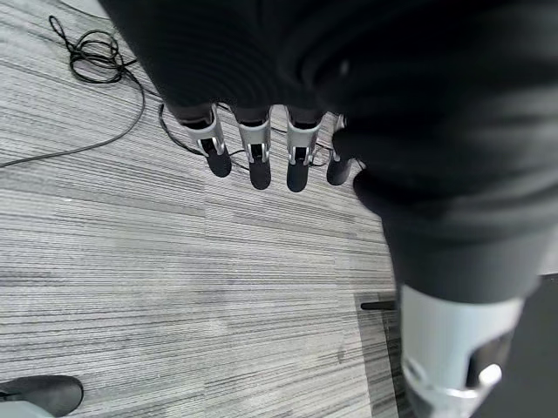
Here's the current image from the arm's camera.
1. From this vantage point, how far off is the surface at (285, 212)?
833 millimetres.
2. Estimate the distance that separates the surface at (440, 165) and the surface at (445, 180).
3 millimetres.
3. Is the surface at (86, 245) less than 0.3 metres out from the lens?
No.
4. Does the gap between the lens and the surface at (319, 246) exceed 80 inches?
No.
